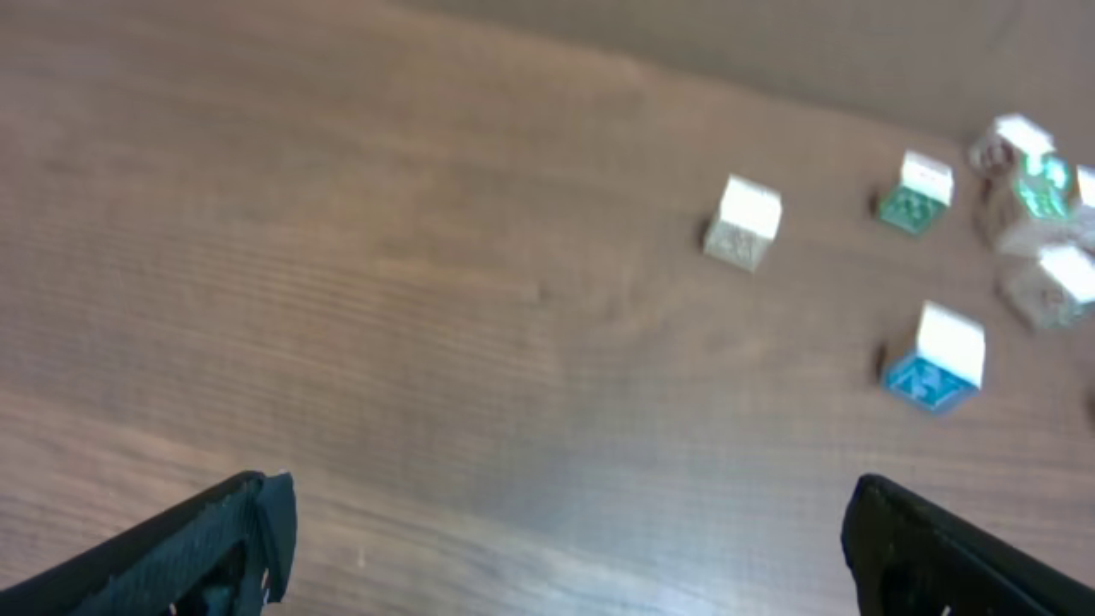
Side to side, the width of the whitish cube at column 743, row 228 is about 32 mm.
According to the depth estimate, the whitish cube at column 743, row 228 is 302 mm from the camera.
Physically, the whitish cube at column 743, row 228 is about 46 mm in length.
